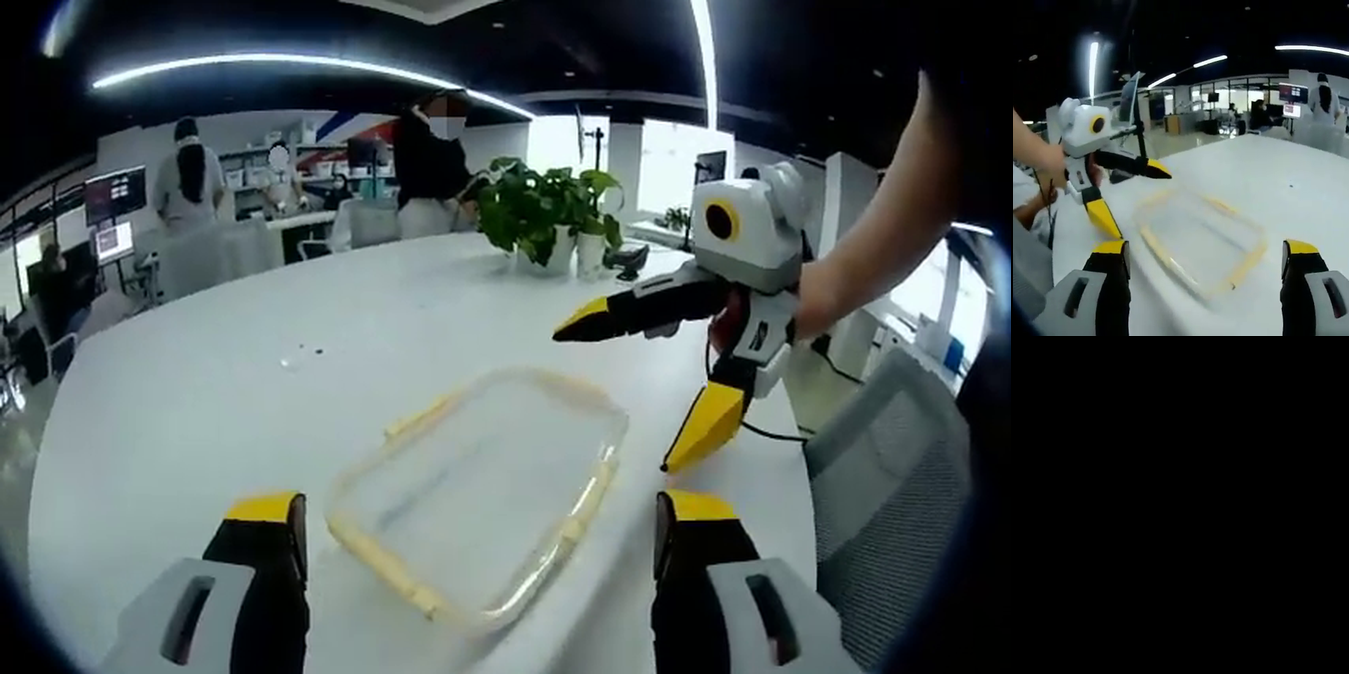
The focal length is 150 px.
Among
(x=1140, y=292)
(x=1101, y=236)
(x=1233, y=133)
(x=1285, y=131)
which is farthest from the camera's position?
(x=1233, y=133)

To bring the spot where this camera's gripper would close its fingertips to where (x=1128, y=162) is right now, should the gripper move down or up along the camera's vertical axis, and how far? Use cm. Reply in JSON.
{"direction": "up", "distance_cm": 6.9}

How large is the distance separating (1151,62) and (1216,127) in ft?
10.666

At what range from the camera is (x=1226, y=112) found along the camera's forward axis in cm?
469.6

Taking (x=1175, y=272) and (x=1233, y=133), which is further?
(x=1233, y=133)

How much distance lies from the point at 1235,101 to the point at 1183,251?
5.519 metres

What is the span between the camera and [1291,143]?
0.740m

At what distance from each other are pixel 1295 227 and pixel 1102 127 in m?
0.379

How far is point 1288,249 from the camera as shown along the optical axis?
0.071m

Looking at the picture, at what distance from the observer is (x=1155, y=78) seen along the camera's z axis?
5.189 metres

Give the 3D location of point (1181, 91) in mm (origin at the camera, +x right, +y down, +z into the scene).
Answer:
(-82, -3098, 5455)

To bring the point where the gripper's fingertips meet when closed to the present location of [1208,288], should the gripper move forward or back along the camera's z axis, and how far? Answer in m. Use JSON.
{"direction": "forward", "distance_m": 0.027}

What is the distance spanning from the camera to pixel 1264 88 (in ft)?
13.833

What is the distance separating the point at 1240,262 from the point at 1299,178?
363 millimetres

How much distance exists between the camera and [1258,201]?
0.305 meters

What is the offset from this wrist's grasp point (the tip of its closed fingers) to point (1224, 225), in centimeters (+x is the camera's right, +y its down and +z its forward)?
(4.9, 5.0, 13.5)

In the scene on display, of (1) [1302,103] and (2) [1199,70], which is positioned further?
(2) [1199,70]

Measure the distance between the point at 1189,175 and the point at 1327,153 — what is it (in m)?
0.826

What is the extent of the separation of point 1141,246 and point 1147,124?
5.716 meters

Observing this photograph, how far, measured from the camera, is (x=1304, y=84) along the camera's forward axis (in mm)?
3090

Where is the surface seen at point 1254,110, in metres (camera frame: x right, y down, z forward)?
(1.357, -1.121, 2.408)

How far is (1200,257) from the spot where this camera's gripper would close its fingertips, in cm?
11.3

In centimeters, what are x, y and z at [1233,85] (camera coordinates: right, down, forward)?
(184.0, -314.3, 472.7)

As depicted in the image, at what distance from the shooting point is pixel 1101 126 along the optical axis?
0.633ft

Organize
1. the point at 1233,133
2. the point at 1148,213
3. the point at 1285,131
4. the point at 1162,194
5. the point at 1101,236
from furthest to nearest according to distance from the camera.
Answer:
the point at 1233,133 > the point at 1285,131 > the point at 1162,194 > the point at 1148,213 > the point at 1101,236

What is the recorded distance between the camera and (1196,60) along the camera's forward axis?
4.128 meters

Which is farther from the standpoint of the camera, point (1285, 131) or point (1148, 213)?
point (1285, 131)
